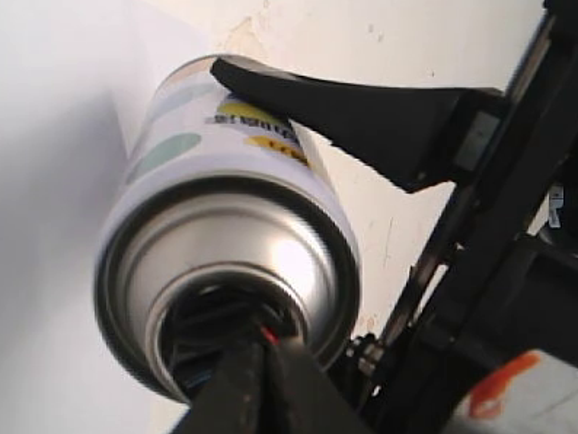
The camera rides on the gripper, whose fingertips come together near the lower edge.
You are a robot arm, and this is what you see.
Where is the nozzle at pixel (220, 315) left-right relative to the gripper fingers, and how far? Roughly is fine.

Looks like 1 centimetre left.

How far vertically does the nozzle at pixel (220, 315) sit from the gripper's forward line, in the gripper's own frame? Roughly is fine.

You need 1 centimetre up.

The nozzle at pixel (220, 315) — depth? Roughly is fine.

I'd estimate 14 centimetres.

